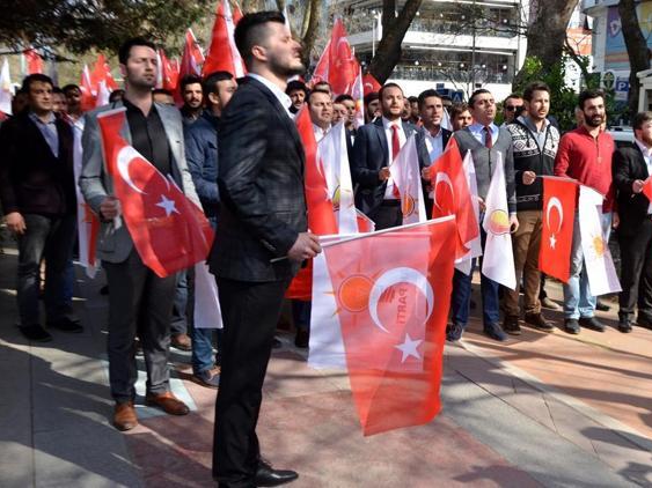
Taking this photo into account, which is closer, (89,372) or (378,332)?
(378,332)

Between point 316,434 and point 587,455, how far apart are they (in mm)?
1464

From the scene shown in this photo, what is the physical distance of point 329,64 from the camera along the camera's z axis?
10.2 m

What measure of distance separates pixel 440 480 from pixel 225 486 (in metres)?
1.08

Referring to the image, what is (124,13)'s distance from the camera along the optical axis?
565 cm

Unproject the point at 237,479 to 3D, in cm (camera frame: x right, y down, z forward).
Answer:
(-38, 102, 347)

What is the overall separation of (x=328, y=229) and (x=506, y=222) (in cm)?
189

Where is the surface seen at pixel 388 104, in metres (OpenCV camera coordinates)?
(0.52, -1.15, 6.58)

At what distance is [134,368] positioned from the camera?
4552mm

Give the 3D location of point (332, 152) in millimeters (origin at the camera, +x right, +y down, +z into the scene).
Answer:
(54, -705, 6116)

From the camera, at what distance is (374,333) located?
3.80 meters

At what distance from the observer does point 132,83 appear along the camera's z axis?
14.4 ft

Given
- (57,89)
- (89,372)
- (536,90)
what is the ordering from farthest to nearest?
(57,89) → (536,90) → (89,372)

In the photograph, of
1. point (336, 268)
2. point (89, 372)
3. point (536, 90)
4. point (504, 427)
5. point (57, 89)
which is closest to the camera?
point (336, 268)

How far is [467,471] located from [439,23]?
2219 inches

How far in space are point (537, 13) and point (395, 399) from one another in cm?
1276

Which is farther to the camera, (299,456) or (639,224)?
(639,224)

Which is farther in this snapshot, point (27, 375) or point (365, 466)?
point (27, 375)

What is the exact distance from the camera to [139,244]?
424 centimetres

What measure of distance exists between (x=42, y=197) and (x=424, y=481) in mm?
3734

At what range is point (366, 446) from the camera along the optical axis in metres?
4.26

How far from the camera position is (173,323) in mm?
6112

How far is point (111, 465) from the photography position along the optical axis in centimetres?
399
